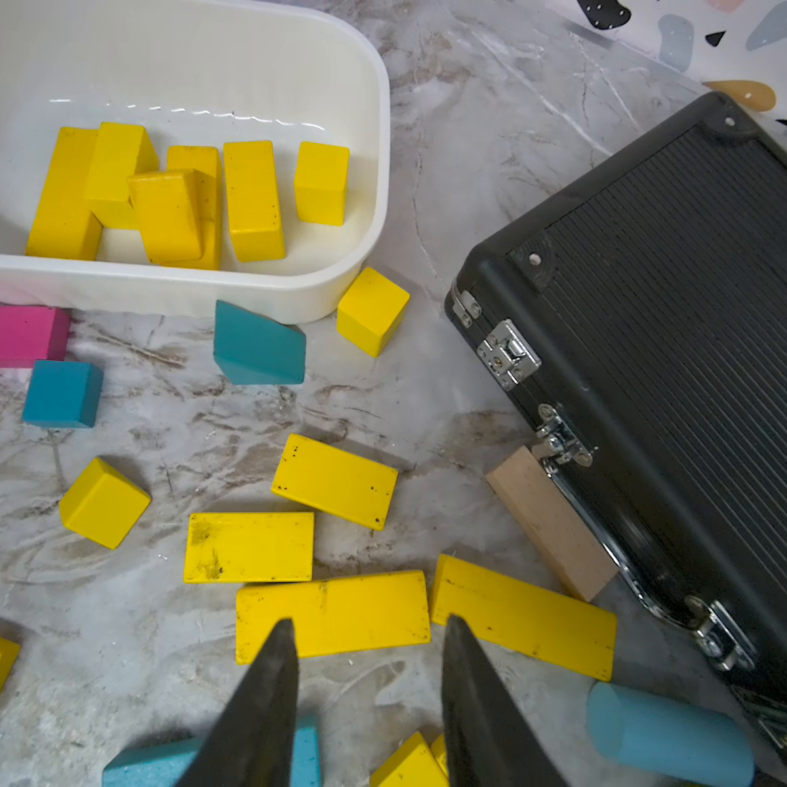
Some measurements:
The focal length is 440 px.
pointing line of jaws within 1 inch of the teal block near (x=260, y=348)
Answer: No
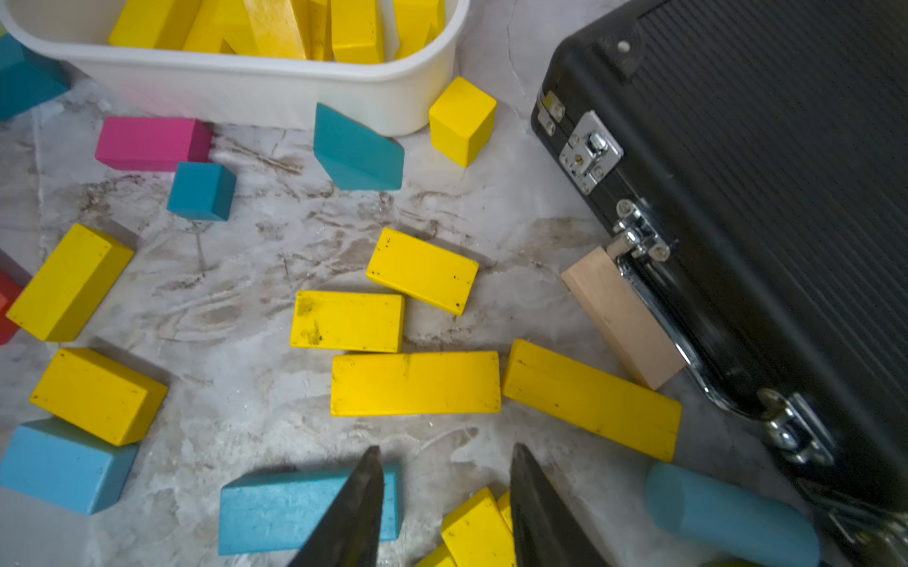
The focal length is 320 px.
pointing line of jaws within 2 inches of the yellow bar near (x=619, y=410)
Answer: No
